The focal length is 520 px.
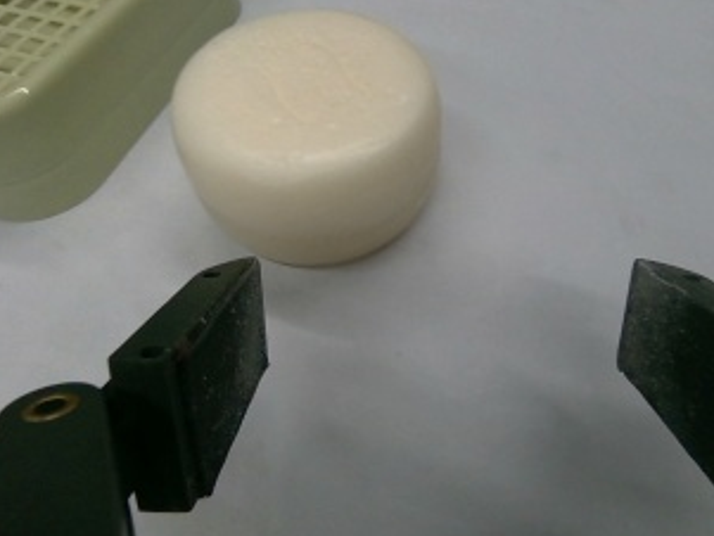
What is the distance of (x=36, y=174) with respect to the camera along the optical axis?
0.144m

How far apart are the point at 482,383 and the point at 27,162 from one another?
128mm

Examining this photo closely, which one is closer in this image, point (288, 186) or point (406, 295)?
point (288, 186)

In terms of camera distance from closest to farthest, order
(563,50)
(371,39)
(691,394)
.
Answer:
(691,394) → (371,39) → (563,50)

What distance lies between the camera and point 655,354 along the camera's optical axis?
0.082m

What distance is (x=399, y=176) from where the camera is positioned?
11.6 cm

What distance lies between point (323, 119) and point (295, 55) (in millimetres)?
24

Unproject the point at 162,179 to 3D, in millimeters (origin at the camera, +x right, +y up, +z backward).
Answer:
(-58, 27, -160)

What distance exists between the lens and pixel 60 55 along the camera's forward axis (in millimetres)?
139

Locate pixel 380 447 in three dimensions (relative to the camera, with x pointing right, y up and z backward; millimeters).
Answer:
(5, -40, -114)

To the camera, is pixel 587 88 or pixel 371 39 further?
pixel 587 88

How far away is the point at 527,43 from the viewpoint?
0.599 feet

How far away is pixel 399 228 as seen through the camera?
0.132 m

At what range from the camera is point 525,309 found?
128mm

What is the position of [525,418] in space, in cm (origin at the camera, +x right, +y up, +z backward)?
(3.8, -3.4, -11.4)

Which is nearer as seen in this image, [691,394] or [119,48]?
[691,394]

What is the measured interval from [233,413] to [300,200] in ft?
0.159

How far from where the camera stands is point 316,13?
138 millimetres

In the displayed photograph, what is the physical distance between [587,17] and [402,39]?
0.331 ft

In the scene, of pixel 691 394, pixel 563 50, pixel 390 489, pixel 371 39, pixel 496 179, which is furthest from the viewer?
pixel 563 50

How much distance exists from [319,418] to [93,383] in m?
0.055

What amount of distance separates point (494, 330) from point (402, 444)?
36mm

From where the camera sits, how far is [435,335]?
126mm
